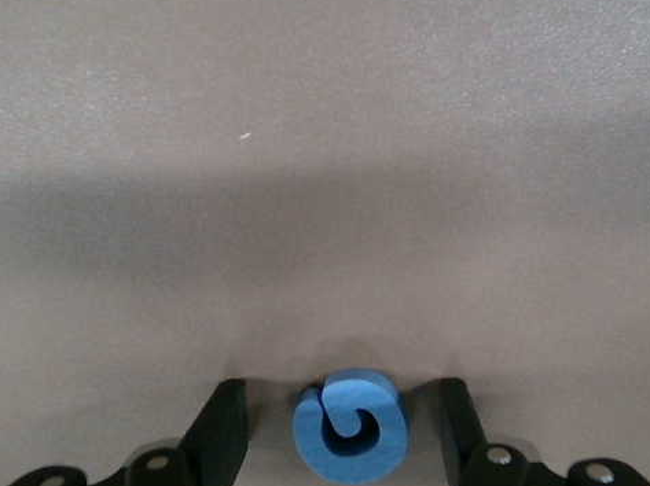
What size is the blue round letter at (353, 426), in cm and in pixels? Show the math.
Actual size: about 3.1 cm
Edges: (292, 426), (407, 426)
Size in pixels = 407 - 292 = 115 px
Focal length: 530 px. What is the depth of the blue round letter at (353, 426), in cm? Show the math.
Depth = focal length * actual size / size in pixels = 530 * 3.1 / 115 = 14.3 cm
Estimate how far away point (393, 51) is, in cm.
13.8
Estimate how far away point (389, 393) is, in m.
0.14
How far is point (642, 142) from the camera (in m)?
0.14
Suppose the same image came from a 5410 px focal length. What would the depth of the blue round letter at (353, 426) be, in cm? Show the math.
Depth = focal length * actual size / size in pixels = 5410 * 3.1 / 115 = 145.8 cm
